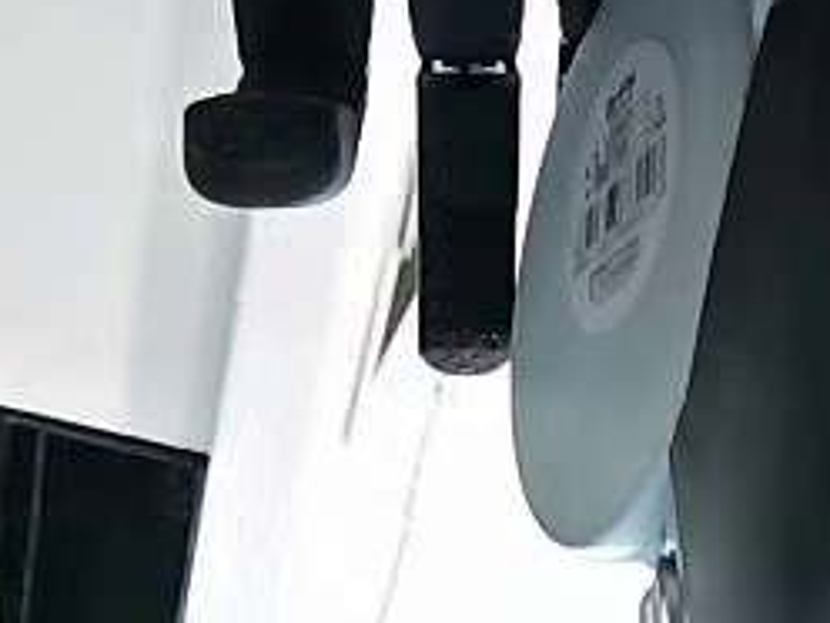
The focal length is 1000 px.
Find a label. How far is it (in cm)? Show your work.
Location: (627, 155)
Endpoints: (600, 328), (648, 41)
Apparent size = √((648 - 600)² + (328 - 41)²) = 291 px
True size ≈ 3.0 cm
Distance from the camera = focal length × true size / apparent size = 1000 × 3.0 / 291 = 10.3 cm
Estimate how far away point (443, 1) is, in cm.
14.3
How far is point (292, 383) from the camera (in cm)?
40.1
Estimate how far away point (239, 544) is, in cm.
42.7
